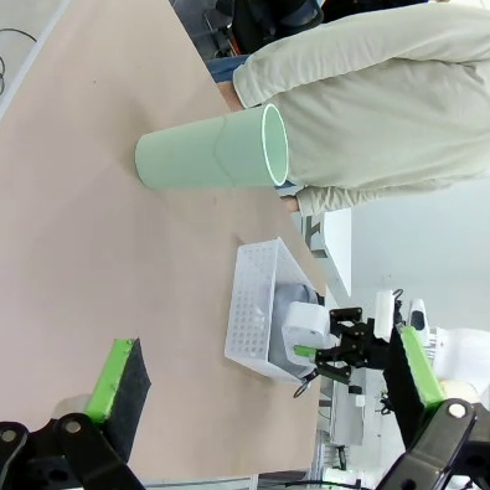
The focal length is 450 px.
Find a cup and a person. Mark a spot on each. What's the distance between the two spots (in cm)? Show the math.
Cup: at (207, 155), depth ~ 45.7 cm
Person: at (392, 113), depth ~ 83.6 cm
Offset across the image ~ 36.6 cm
Depth offset = 83.6 - 45.7 = 37.9 cm
Total distance = sqrt(offset across the image**2 + depth offset**2) = sqrt(36.6**2 + 37.9**2) = 52.7 cm
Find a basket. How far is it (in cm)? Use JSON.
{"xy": [256, 311], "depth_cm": 69.2}
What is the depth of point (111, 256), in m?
0.449
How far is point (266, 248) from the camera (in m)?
0.737
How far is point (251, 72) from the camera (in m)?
0.820
